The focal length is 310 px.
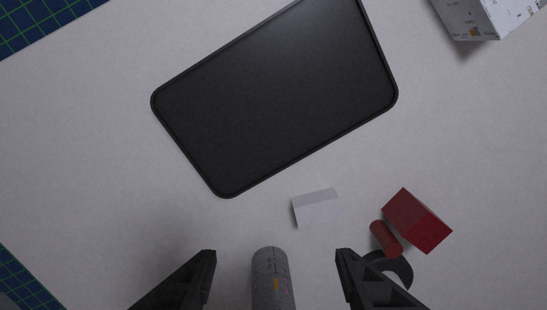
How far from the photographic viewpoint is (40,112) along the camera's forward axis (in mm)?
359

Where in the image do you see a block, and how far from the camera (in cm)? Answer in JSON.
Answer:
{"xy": [317, 207], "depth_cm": 39.4}

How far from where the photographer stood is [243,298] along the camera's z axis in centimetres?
47.6

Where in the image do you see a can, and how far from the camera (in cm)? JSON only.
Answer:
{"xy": [271, 280], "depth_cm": 37.6}

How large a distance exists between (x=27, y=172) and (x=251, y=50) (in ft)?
1.044

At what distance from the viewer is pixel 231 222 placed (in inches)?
16.83

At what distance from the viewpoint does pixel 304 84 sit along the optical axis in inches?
14.41

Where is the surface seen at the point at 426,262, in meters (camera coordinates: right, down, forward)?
(0.238, 0.167, 0.476)

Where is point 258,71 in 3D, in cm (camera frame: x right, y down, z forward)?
(-1.7, -9.7, 35.7)

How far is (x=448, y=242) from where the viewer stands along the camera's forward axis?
465 mm

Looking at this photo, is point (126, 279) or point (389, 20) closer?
point (389, 20)

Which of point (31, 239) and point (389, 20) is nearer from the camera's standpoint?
point (389, 20)

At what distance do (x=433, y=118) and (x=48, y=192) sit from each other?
50.5 centimetres

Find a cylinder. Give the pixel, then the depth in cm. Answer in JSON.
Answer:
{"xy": [386, 239], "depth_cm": 40.2}

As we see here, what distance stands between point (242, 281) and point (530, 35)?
1.634ft

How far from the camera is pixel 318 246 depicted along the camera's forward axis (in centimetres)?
45.1

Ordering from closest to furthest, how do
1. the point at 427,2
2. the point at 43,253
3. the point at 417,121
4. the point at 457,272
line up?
the point at 427,2, the point at 417,121, the point at 43,253, the point at 457,272

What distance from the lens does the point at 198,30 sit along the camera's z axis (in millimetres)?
340

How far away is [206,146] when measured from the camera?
384mm

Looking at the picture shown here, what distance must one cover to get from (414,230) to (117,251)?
39.9 centimetres

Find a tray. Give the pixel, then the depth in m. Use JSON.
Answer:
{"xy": [277, 93], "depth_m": 0.367}
